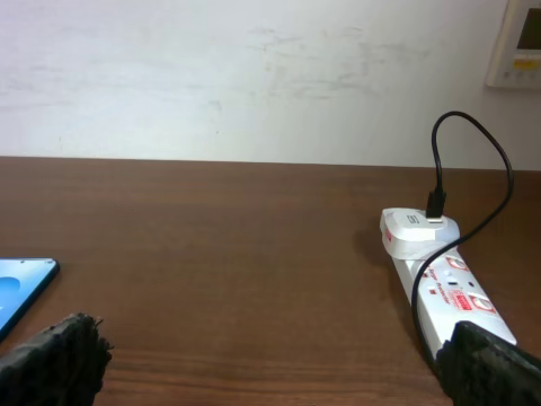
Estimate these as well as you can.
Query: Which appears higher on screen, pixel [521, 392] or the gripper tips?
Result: the gripper tips
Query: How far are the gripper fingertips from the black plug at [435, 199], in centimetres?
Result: 31.1
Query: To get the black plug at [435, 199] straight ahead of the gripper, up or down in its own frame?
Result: down
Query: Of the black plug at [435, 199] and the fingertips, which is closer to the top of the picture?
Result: the black plug at [435, 199]
